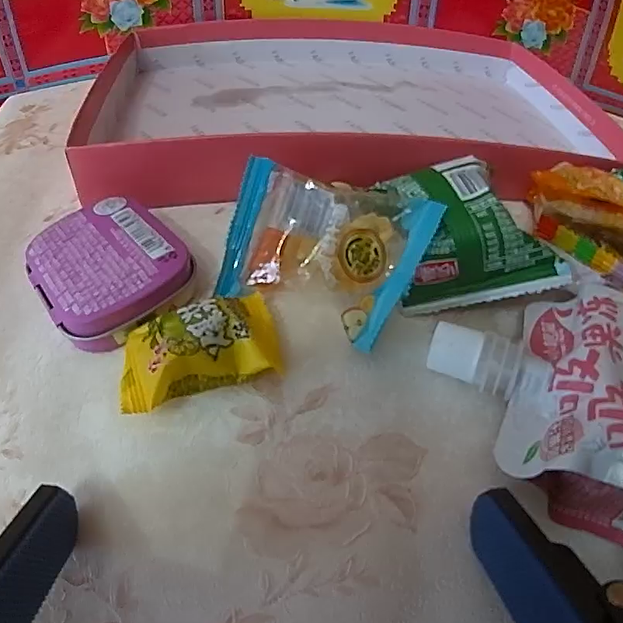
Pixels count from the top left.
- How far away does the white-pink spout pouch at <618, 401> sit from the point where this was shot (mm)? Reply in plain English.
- Relative to the camera, the white-pink spout pouch at <618, 401> sits at a depth of 93mm.
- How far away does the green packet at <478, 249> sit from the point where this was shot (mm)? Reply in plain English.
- Relative to the camera, the green packet at <478, 249> sits at a depth of 129mm.
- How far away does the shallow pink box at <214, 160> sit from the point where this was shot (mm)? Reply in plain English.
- Relative to the camera, the shallow pink box at <214, 160> sits at a depth of 164mm.
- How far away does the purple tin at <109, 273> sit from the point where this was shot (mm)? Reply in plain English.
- Relative to the camera, the purple tin at <109, 273> sits at a depth of 136mm.
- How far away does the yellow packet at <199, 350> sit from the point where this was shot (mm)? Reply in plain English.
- Relative to the camera, the yellow packet at <199, 350> sits at a depth of 119mm.
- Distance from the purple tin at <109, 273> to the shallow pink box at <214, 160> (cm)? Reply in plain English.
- Measured in 3D, the distance from the shallow pink box at <214, 160> to the purple tin at <109, 273> is 6cm.
